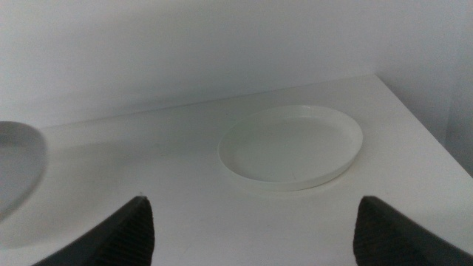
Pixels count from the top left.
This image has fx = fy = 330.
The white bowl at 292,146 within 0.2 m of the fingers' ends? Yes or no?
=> no
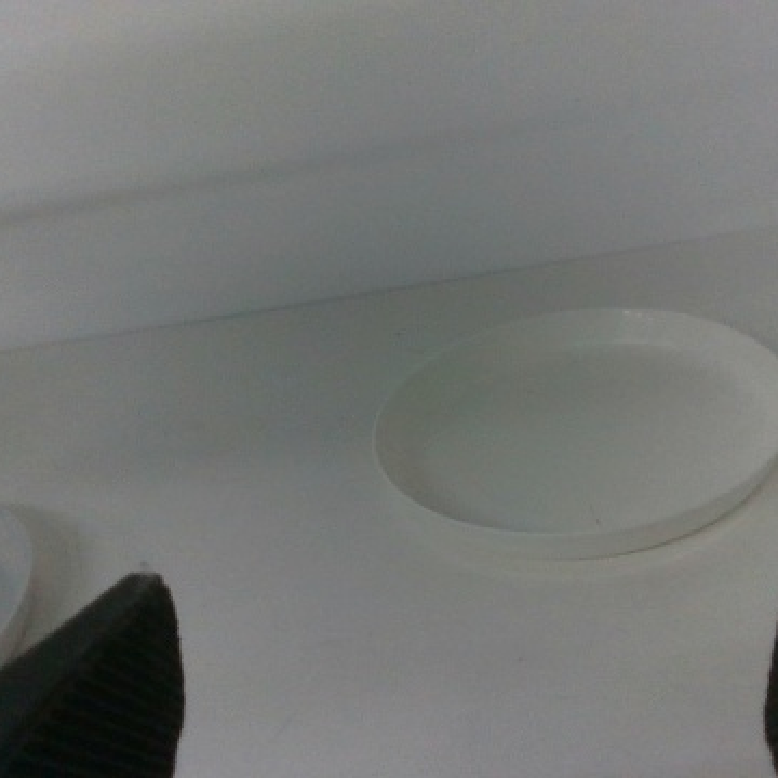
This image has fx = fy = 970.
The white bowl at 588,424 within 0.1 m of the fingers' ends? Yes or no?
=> no
